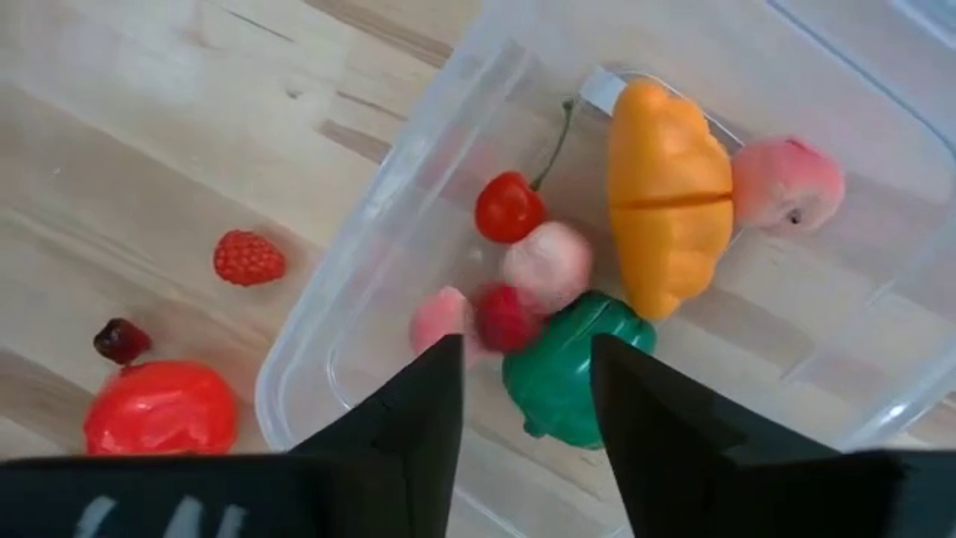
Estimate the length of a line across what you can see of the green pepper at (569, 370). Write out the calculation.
Physical size ≈ 5.6 cm
Edges: (535, 435), (610, 296)
Apparent size = √((610 - 535)² + (435 - 296)²) = 158 px
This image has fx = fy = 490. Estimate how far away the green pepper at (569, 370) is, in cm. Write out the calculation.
Distance = focal length · physical size / apparent size = 490 · 5.6 / 158 = 17.4 cm
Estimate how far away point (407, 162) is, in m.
0.20
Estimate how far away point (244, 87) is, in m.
0.20
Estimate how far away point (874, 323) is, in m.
0.18
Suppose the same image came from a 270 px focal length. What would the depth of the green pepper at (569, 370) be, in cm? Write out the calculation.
Distance = focal length · physical size / apparent size = 270 · 5.6 / 158 = 9.6 cm
